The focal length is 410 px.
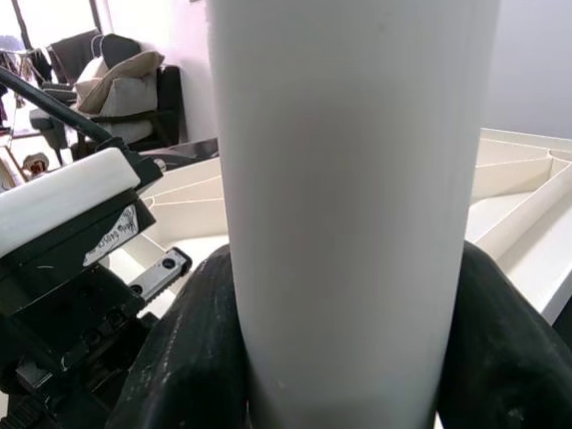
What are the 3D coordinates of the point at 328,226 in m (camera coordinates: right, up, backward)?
(0.006, -0.002, -0.053)

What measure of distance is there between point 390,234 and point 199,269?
3.4cm

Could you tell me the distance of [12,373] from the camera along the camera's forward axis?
0.139 m

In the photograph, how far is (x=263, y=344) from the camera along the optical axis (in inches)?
2.38

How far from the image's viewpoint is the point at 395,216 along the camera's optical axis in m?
0.053

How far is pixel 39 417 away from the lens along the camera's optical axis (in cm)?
14.1

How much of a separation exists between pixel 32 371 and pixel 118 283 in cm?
3.8

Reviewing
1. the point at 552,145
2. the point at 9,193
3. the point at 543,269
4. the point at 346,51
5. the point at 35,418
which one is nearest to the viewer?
the point at 346,51

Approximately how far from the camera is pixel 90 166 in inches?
4.65

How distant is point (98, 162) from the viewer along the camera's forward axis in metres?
0.120

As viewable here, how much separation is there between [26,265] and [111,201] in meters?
0.028

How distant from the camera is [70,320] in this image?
0.140 meters

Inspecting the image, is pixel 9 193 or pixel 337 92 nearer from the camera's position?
pixel 337 92

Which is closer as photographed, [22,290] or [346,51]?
[346,51]

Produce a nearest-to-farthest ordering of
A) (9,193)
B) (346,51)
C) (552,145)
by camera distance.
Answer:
(346,51), (9,193), (552,145)

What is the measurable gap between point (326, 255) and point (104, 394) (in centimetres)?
13.7

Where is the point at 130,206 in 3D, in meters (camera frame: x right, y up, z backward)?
(-0.048, 0.003, -0.125)

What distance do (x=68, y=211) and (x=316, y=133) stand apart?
0.087 metres

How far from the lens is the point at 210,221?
34.8 centimetres

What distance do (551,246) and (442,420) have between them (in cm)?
27.9

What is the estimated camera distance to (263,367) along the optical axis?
0.062 m

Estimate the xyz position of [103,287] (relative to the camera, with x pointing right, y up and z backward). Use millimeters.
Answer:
(-67, -27, -150)
